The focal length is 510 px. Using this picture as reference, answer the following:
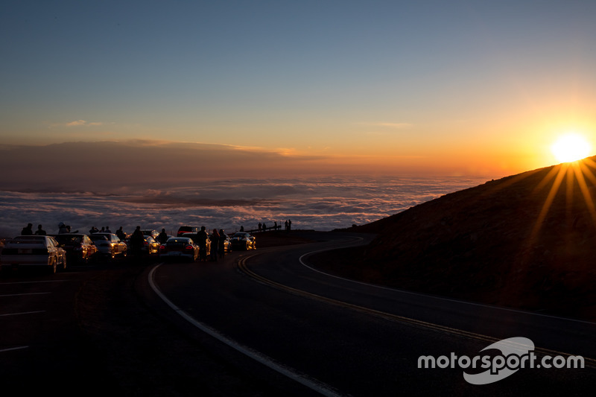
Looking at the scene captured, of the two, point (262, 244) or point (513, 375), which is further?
point (262, 244)

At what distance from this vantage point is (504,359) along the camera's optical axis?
760 centimetres

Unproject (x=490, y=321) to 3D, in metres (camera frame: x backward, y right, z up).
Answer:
(-11.37, 4.30, -2.74)

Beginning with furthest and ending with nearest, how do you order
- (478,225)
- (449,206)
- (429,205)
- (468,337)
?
(429,205), (449,206), (478,225), (468,337)

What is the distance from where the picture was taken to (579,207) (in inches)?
934

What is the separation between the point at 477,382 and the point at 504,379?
1.36 feet

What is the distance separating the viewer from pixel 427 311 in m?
12.6

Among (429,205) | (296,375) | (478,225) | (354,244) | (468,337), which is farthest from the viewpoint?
(354,244)

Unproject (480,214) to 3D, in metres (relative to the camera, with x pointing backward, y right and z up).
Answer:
(-27.59, 9.87, -0.85)

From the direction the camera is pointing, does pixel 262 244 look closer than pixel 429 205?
No

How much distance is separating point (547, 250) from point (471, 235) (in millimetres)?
5098

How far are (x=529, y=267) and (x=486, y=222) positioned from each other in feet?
21.5

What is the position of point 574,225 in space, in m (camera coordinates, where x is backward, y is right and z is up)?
(-21.39, 11.60, -1.13)

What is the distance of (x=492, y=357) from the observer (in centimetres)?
770

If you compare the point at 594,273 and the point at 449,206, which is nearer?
the point at 594,273

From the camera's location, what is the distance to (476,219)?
2698cm

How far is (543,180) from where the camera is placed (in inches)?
1228

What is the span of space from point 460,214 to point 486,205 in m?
1.49

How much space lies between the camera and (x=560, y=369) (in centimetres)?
706

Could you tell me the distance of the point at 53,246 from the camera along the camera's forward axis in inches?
842

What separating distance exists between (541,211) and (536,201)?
239cm

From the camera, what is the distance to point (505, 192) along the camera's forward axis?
3062cm

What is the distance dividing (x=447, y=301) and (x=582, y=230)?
29.5 ft
